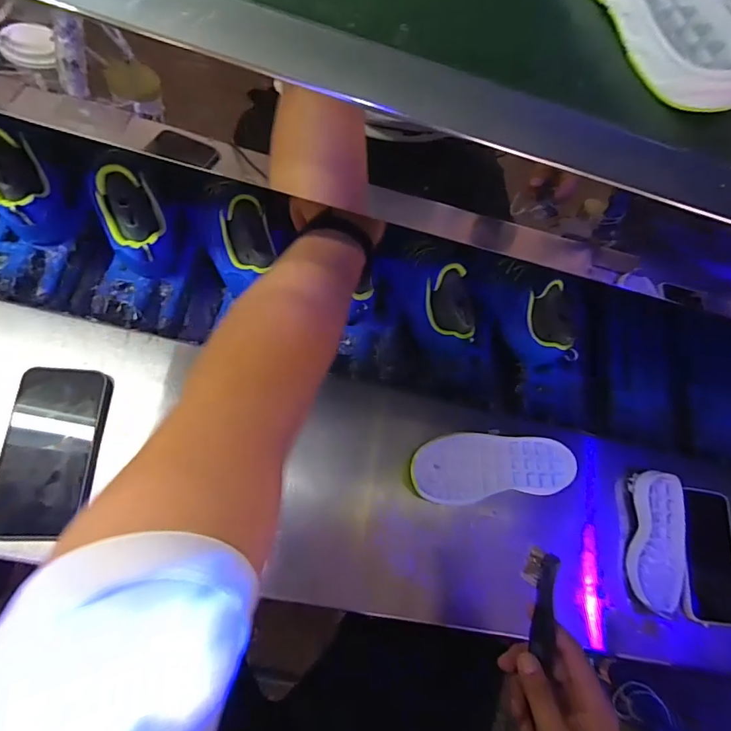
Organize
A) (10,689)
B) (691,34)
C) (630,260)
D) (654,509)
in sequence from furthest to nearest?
(630,260) > (654,509) > (691,34) > (10,689)

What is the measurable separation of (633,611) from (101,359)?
0.669m

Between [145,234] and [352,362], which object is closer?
[145,234]

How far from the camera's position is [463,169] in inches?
29.57

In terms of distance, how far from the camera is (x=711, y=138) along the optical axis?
0.307m

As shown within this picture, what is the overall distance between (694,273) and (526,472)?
600mm

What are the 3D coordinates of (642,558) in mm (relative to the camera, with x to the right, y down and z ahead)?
(331, 229, 542)

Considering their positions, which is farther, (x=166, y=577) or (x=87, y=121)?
(x=87, y=121)

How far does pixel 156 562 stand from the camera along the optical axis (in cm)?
18.4

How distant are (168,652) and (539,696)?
0.341 m

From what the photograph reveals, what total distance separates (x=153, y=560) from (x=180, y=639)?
3.2cm

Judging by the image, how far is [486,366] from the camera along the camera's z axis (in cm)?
65.5

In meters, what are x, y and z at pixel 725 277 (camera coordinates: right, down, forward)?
(0.667, -0.165, 0.822)

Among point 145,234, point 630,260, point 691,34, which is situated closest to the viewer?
point 691,34

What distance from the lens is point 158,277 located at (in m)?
0.560

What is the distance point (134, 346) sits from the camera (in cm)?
49.6

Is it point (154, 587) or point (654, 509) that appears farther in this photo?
point (654, 509)

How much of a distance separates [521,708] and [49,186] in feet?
2.385

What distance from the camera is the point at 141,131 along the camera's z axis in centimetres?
57.3

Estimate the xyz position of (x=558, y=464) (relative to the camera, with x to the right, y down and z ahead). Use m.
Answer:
(0.240, 0.122, 0.556)

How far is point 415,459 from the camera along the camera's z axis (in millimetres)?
513

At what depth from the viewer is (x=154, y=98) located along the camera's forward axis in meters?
0.688

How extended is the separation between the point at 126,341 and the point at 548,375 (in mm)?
553
